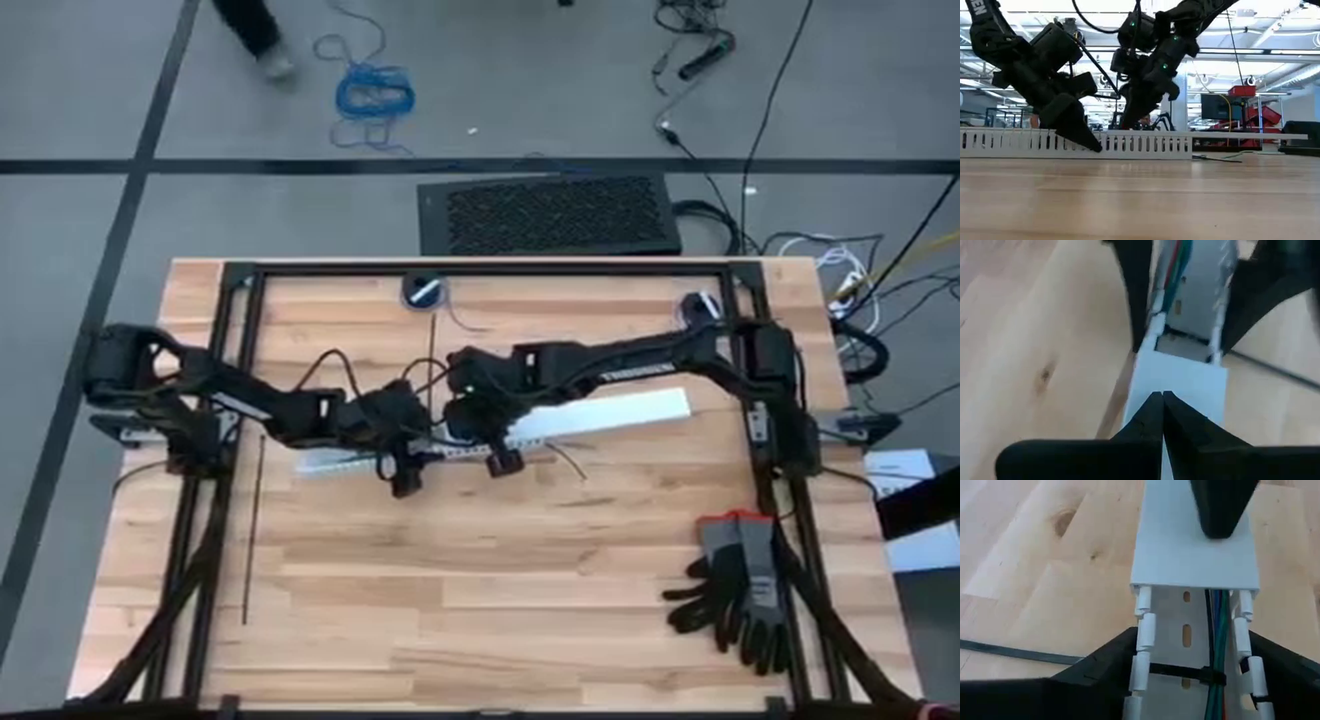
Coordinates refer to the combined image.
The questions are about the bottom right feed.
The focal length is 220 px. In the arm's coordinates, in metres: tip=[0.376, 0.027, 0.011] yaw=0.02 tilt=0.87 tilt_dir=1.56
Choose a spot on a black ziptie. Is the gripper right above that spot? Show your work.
Black ziptie: at (1182, 675)
Spot straight below the gripper: (1186, 650)
Error right in the image ~ -0.003 m
Error up in the image ~ -0.014 m
Image right, in the arm's axes = (cos(yaw), sin(yaw)) = (cos(0.02), sin(0.02)) = (1.000, 0.020)
Image up, in the arm's axes = (-sin(yaw), cos(yaw)) = (-0.020, 1.000)
Move = error right * image right + error up * image up = -0.003 * (1.000, 0.020) + (-0.014) * (-0.020, 1.000) = (-0.003, -0.014) m
Target = tip + move = (0.376, 0.027) + (-0.003, -0.014) = (0.373, 0.013) m
Distance to move = sqrt((-0.003)**2 + (-0.014)**2) = 0.014 m
Lined up (within 0.02 m)? 0.014 < 0.02, so yes
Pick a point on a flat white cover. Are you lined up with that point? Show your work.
Flat white cover: at (1195, 547)
Spot straight below the gripper: (1186, 650)
Error right in the image ~ 0.001 m
Error up in the image ~ 0.033 m
Image right, in the arm's axes = (cos(yaw), sin(yaw)) = (cos(0.02), sin(0.02)) = (1.000, 0.020)
Image up, in the arm's axes = (-sin(yaw), cos(yaw)) = (-0.020, 1.000)
Move = error right * image right + error up * image up = 0.001 * (1.000, 0.020) + 0.033 * (-0.020, 1.000) = (0.000, 0.033) m
Target = tip + move = (0.376, 0.027) + (0.000, 0.033) = (0.376, 0.060) m
Distance to move = sqrt(0.000**2 + 0.033**2) = 0.033 m
Lined up (within 0.02 m)? 0.033 >= 0.02, so no
